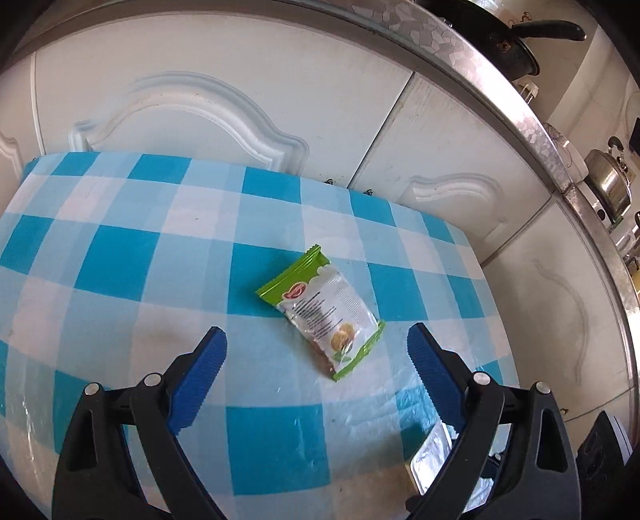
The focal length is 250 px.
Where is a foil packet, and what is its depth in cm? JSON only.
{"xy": [430, 456], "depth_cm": 12.5}
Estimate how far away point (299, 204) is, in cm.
22.4
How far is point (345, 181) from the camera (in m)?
0.27
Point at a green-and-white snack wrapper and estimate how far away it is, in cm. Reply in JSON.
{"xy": [322, 313], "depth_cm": 14.1}
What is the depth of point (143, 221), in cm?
15.0
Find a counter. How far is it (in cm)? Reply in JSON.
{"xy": [120, 256], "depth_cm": 12.9}
